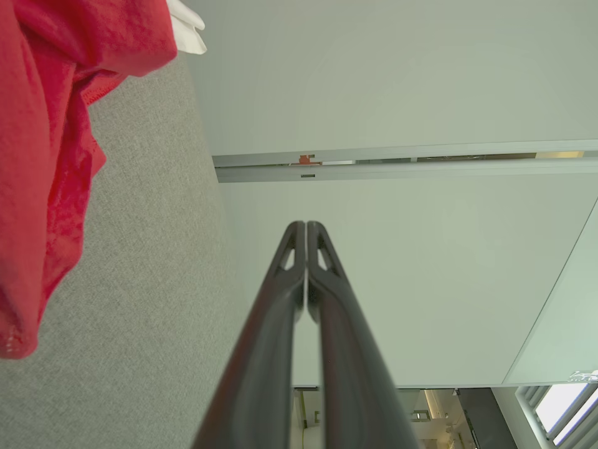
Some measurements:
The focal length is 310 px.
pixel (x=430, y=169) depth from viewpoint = 72 cm
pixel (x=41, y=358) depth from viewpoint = 16 cm
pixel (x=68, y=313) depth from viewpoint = 17 cm
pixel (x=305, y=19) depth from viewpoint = 57 cm
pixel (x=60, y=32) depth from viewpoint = 13 cm
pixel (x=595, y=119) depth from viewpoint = 63 cm
